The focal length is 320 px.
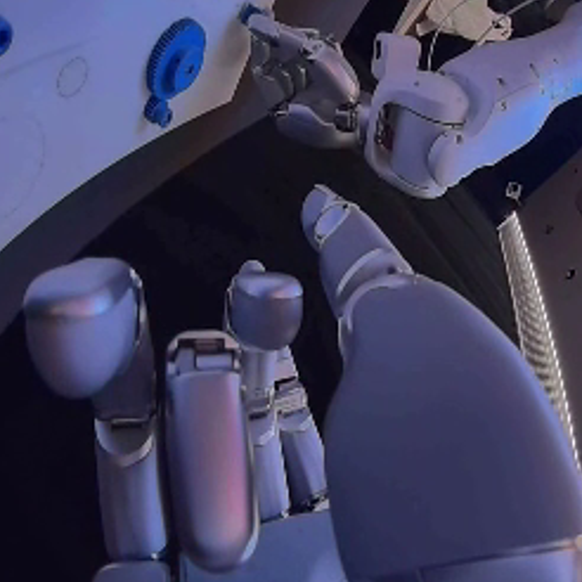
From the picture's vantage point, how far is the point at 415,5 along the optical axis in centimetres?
127.9

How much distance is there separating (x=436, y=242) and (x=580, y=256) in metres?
1.091

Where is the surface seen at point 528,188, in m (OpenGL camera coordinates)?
(2.211, 0.841, -2.435)

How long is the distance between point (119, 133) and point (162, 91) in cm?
4.7

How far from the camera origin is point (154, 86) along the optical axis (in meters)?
0.238

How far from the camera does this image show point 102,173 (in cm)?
27.6

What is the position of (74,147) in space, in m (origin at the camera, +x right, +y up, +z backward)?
(-0.166, 0.088, -0.208)

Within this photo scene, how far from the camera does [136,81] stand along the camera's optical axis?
0.749 feet

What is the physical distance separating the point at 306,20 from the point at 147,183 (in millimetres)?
311

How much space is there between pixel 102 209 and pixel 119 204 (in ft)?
0.094

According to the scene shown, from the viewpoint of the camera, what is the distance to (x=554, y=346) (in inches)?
58.07

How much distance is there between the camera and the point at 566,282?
158.9 cm

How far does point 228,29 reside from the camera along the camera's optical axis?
29.3cm

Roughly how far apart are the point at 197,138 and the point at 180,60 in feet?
0.626

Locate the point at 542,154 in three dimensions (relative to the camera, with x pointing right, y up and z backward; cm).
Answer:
(218.7, 103.8, -218.6)

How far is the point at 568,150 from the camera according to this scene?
6.568 ft

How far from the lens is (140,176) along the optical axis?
34.8 centimetres
